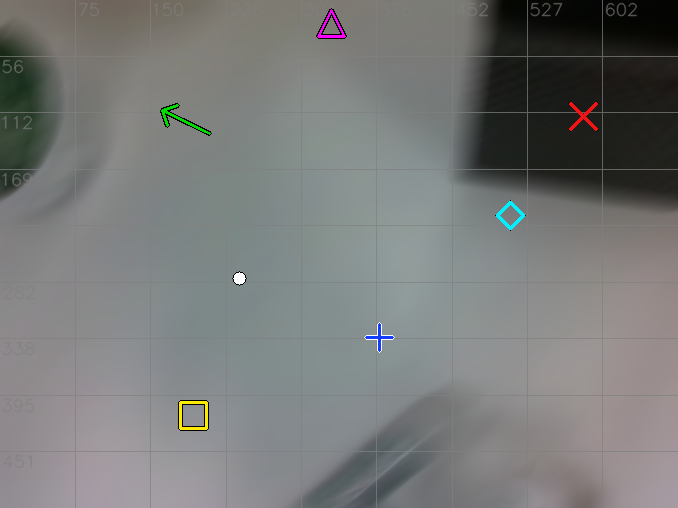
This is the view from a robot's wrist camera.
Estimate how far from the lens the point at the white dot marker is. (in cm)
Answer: 20.1
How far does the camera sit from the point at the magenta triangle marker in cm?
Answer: 20.2
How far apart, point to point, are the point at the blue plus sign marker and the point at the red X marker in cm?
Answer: 9.5
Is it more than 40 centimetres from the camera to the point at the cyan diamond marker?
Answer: No.
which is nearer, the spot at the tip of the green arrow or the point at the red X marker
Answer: point at the red X marker
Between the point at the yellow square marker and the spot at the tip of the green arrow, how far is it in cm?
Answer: 9.8
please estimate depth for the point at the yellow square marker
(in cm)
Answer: 20.0
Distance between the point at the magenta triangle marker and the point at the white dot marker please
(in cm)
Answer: 8.5
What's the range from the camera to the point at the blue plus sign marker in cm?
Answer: 19.3
